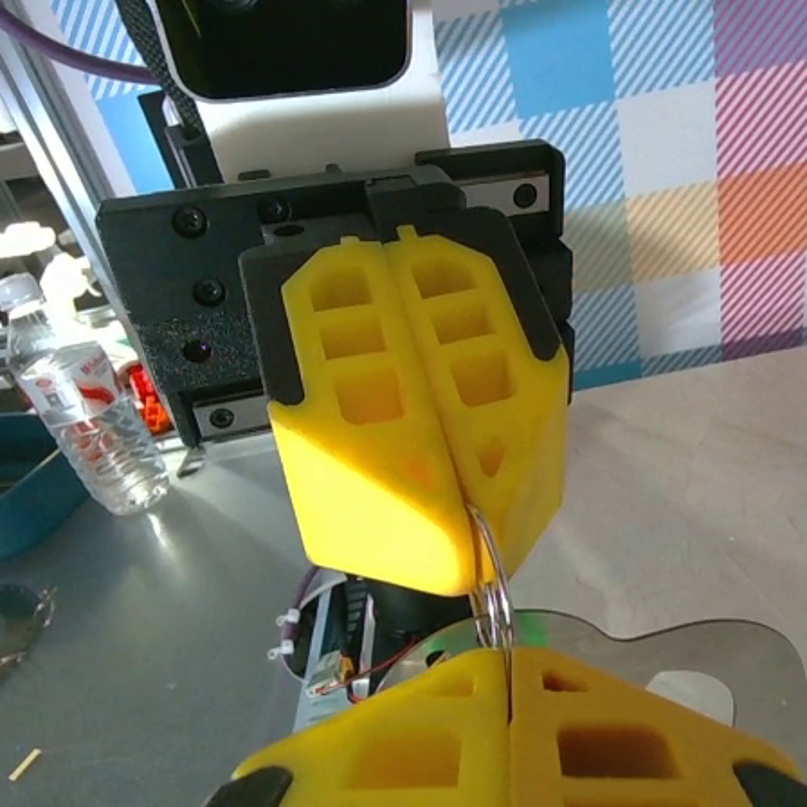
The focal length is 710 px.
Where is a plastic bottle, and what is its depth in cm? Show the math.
Position in the image: (60, 366)
Edge pixels: (3, 279), (151, 505)
Size in the image = sqrt((151 - 3)^2 + (505 - 279)^2) = 270 px
True size ≈ 23.1 cm
Distance from the camera = focal length * true size / size in the image = 710 * 23.1 / 270 = 60.7 cm
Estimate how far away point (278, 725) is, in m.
0.439
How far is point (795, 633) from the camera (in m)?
0.425
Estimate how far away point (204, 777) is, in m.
0.417
